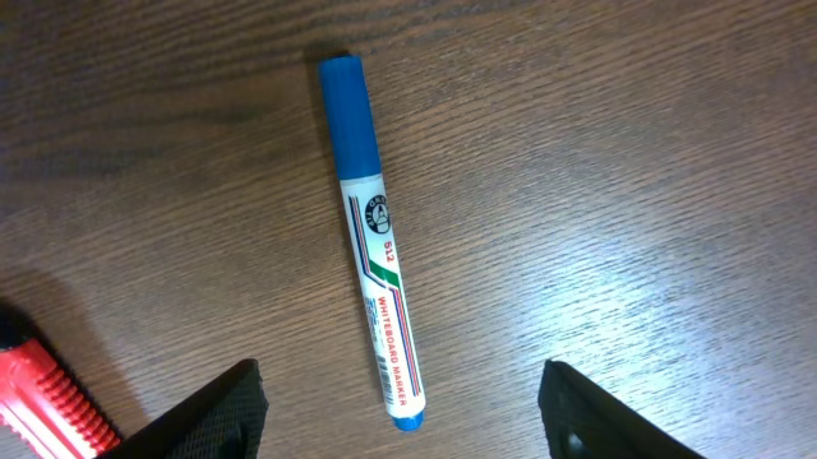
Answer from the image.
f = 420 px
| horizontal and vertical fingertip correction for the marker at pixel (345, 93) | left 0.8 in; up 2.2 in |
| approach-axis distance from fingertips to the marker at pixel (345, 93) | 2.6 in |
